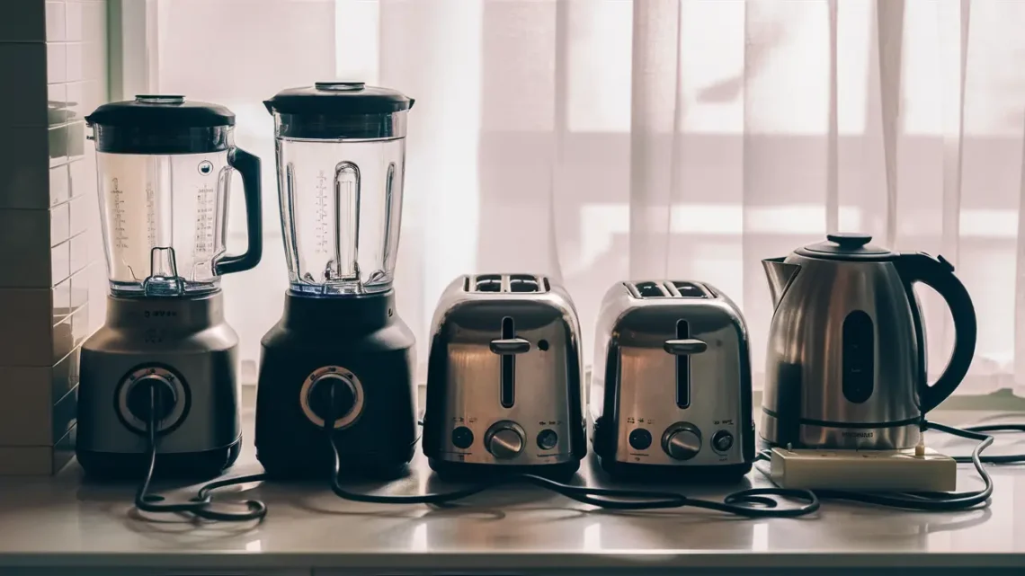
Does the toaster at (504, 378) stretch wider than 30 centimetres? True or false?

false

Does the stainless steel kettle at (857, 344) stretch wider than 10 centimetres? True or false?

true

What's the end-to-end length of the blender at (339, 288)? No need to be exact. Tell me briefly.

Roughly 39 centimetres.

